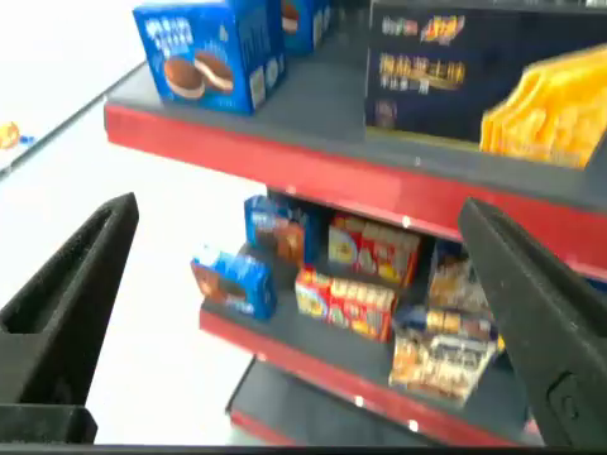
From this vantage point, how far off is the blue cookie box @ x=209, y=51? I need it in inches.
13.3
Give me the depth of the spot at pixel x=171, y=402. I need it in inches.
40.2
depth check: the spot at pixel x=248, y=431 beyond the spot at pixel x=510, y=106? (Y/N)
Y
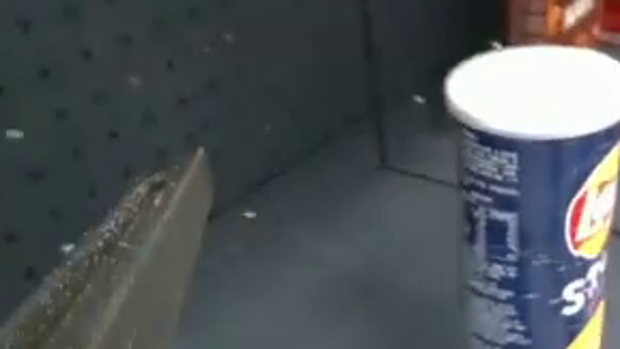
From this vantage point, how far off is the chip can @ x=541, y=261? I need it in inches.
11.0
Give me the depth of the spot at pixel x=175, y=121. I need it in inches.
18.4
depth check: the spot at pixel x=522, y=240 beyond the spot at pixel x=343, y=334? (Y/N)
N
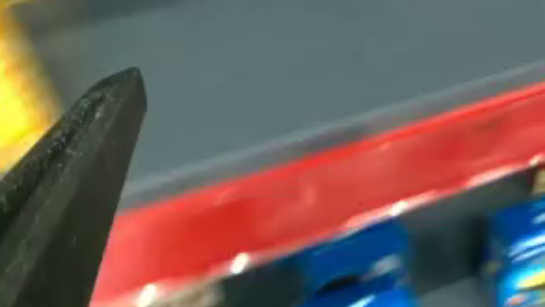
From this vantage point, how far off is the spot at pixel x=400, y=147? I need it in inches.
9.9
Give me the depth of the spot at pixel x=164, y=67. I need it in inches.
10.8
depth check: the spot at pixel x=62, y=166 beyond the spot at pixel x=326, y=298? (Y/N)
N
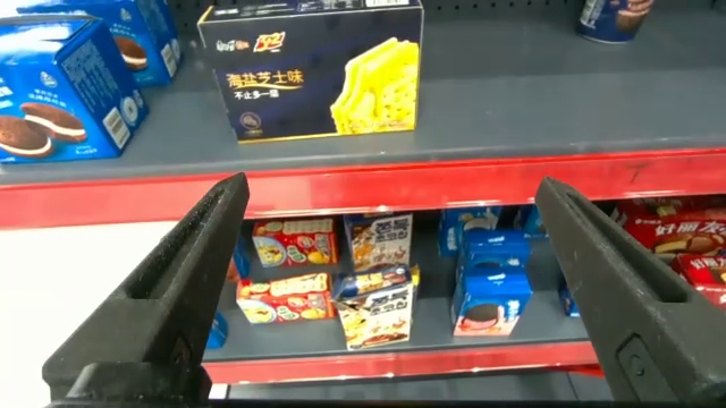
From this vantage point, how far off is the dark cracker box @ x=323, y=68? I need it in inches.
10.8
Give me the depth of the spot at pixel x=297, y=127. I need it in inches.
12.2
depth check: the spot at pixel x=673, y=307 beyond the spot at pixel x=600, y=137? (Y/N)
N
